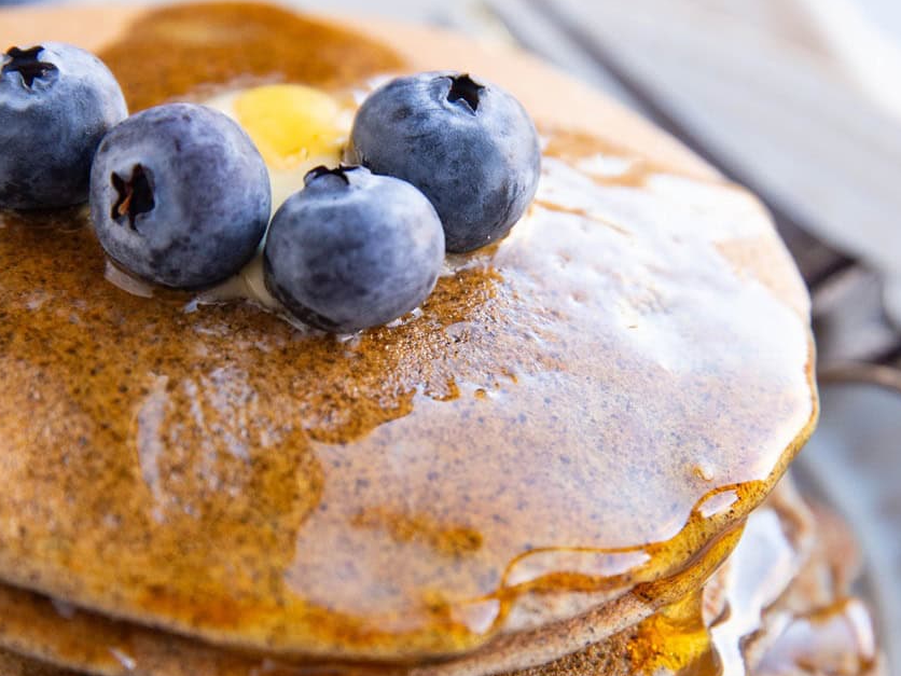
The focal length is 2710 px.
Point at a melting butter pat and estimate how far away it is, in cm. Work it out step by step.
Position in the image: (292, 128)
Endpoints: (212, 98), (344, 150)
Apparent size = √((344 − 212)² + (150 − 98)²) = 142 px
Physical size ≈ 1.2 cm
Distance from the camera = focal length × physical size ÷ apparent size = 2710 × 1.2 ÷ 142 = 22.9 cm
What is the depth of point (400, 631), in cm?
20.9
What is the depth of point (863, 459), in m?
0.285
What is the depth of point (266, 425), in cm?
21.7
